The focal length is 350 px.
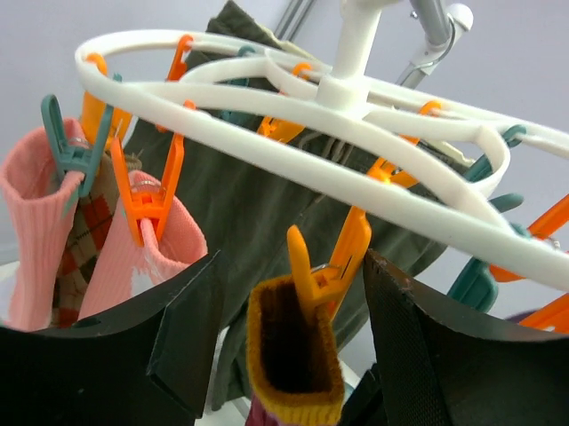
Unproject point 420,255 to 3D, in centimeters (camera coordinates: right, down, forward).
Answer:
(16.2, 5.1, 42.7)

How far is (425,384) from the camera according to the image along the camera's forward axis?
0.077 meters

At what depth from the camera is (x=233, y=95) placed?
159mm

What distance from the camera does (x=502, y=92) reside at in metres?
0.549

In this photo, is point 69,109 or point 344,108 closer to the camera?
point 344,108

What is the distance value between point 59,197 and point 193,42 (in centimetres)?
14.0

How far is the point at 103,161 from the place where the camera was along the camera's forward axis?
186 mm

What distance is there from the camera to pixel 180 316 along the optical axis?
0.093 m

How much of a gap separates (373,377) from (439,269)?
0.410 metres

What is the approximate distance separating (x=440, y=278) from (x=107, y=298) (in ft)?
1.927

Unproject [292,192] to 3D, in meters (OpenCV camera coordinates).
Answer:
(0.004, -0.022, 0.361)

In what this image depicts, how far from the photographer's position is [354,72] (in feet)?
0.502

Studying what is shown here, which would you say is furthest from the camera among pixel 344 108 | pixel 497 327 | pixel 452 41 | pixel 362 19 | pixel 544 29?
pixel 544 29

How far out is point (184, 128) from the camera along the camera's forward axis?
0.133 meters

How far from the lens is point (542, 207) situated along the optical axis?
534mm

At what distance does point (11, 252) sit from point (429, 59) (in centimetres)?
64.6

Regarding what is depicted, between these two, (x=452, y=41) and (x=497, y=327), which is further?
(x=452, y=41)

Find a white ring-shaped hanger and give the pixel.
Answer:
(224, 134)
